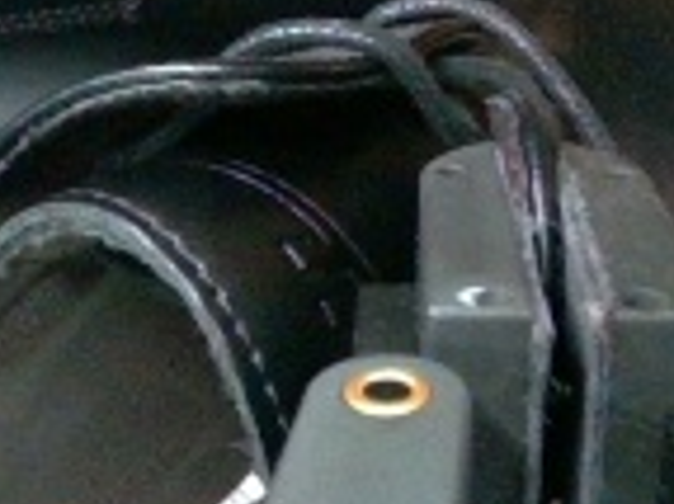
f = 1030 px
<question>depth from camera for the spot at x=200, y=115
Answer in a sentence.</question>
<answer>In this image, the depth of the spot at x=200, y=115 is roughly 13.6 centimetres.</answer>
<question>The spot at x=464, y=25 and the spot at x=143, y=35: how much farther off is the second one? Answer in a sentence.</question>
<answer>From the camera, the spot at x=143, y=35 is more distant than the spot at x=464, y=25 by 4.2 centimetres.</answer>
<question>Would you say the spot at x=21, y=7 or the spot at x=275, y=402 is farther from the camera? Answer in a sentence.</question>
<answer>Between the spot at x=21, y=7 and the spot at x=275, y=402, the greater distance from the camera belongs to the spot at x=21, y=7.</answer>
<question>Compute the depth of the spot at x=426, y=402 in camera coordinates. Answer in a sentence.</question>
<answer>The spot at x=426, y=402 lies at roughly 6.9 centimetres from the camera.</answer>
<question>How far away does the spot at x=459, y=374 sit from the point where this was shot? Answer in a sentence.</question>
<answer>The distance between the lens and the spot at x=459, y=374 is 7.7 centimetres.</answer>
